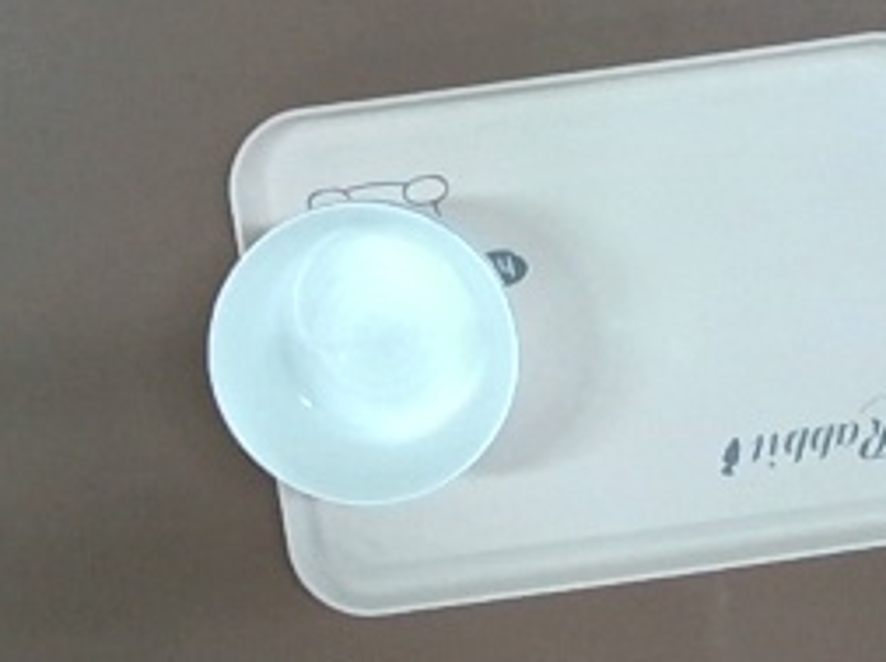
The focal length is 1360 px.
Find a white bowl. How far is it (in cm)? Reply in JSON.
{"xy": [362, 327], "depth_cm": 56.1}
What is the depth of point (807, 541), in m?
0.590
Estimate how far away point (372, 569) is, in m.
0.587
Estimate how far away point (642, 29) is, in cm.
56.8
